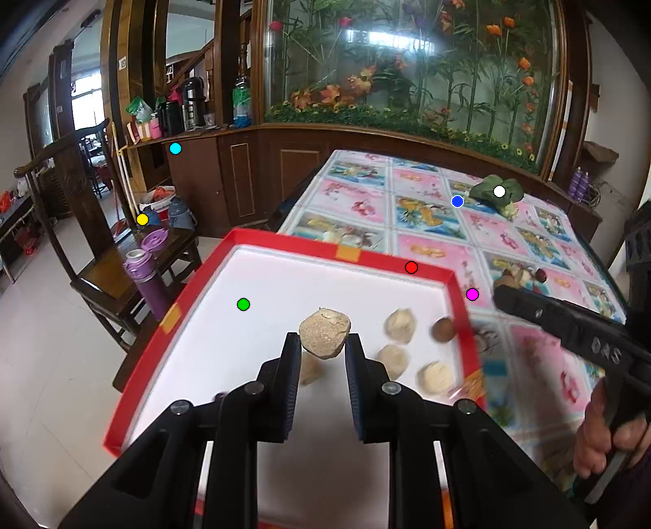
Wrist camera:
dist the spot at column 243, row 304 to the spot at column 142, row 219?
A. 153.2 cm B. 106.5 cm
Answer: A.
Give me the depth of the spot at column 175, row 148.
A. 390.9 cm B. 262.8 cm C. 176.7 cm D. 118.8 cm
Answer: D.
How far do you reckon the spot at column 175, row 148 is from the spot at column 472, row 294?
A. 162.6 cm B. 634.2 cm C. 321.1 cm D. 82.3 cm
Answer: A.
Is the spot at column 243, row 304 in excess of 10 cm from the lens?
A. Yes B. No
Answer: A.
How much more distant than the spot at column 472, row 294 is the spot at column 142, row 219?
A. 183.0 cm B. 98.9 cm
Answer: B.
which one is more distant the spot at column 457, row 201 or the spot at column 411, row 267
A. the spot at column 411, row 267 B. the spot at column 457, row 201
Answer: B.
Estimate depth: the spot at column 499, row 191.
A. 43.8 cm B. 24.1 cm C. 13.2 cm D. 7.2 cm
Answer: A.
